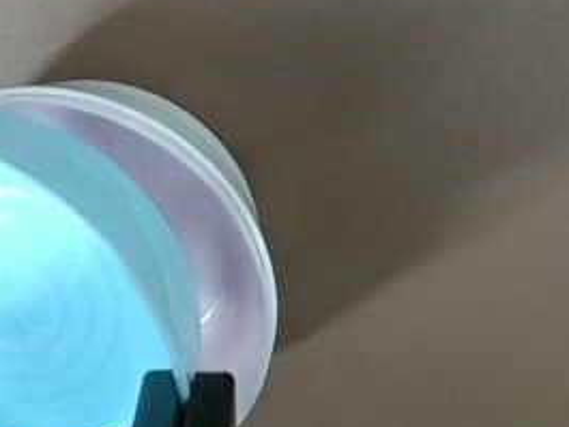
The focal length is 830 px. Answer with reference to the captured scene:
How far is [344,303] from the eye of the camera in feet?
0.927

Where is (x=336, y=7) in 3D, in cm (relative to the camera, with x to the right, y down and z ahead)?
(1.5, -6.1, 24.2)

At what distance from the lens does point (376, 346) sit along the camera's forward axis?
0.288 metres

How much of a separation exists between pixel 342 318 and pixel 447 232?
0.046 m

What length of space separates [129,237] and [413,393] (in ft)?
0.538

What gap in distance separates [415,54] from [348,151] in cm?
3.7

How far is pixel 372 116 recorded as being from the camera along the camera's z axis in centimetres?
25.5

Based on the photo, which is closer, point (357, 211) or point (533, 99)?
point (533, 99)

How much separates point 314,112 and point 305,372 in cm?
9.3

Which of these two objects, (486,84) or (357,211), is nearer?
(486,84)

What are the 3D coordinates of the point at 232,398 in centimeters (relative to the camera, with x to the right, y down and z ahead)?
(-1.0, 3.3, 15.6)

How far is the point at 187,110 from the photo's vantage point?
0.258 metres

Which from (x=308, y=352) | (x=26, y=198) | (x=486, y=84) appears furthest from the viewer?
(x=308, y=352)

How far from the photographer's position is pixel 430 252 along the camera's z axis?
0.892 ft

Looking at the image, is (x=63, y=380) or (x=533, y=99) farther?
(x=533, y=99)

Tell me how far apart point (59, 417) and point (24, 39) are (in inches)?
4.60

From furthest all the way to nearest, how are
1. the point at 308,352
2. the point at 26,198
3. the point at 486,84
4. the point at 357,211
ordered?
the point at 308,352, the point at 357,211, the point at 486,84, the point at 26,198

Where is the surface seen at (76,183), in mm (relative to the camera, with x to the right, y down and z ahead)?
(-39, -6, 156)

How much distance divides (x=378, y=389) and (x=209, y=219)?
0.106 m

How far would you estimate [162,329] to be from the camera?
0.497ft

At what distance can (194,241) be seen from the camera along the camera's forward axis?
224mm

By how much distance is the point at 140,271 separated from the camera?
15.2 cm

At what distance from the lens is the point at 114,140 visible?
21.8 cm
